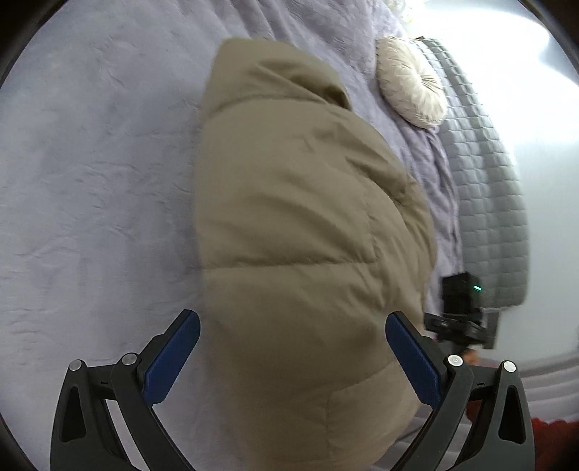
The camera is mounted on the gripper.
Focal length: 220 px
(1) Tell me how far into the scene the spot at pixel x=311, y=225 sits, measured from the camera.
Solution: 9.9 centimeters or so.
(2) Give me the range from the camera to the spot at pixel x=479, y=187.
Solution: Close to 69.1 centimeters.
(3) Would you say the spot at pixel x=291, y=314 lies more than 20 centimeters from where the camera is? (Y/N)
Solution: N
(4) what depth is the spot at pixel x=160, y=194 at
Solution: The depth is 12.3 centimeters.
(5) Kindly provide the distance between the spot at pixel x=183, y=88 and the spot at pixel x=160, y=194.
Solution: 8.8 centimeters or so.
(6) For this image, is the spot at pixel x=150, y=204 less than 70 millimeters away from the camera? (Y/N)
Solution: N
